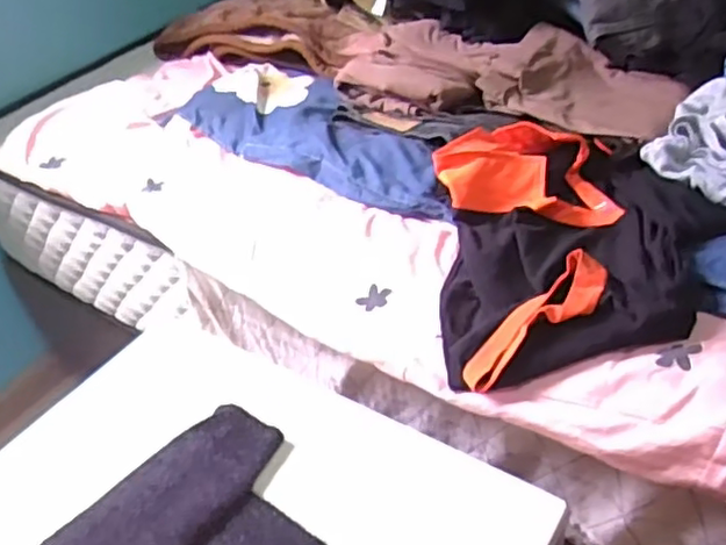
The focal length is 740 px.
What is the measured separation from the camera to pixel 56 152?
3.166 ft

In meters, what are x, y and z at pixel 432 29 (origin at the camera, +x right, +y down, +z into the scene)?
(0.101, -0.350, 1.060)

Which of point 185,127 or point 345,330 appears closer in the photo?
point 345,330

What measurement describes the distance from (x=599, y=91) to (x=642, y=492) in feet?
1.718

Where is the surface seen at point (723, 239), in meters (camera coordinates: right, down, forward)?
(0.324, -0.029, 0.658)

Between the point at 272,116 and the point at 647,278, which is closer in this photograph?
the point at 647,278

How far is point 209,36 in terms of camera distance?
3.800ft

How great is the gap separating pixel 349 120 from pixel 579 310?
0.457 meters

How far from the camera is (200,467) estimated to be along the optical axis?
0.670 metres

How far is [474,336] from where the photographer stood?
2.140 ft

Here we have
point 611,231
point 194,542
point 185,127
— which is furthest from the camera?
point 185,127

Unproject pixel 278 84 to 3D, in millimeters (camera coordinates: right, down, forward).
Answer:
(-122, -271, 1062)

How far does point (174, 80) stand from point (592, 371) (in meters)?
0.783

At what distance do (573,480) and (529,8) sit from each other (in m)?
0.637

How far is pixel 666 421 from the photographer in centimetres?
56.7

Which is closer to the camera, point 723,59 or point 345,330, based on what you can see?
point 345,330

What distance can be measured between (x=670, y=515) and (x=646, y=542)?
0.145 ft

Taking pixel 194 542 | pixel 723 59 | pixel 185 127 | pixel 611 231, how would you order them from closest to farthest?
pixel 194 542 → pixel 611 231 → pixel 723 59 → pixel 185 127

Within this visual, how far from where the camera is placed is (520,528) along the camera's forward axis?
632mm

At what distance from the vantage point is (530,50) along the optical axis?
96.2cm

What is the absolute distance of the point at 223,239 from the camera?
813mm

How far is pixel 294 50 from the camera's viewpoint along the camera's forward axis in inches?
42.32

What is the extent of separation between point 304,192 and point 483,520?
1.320 feet
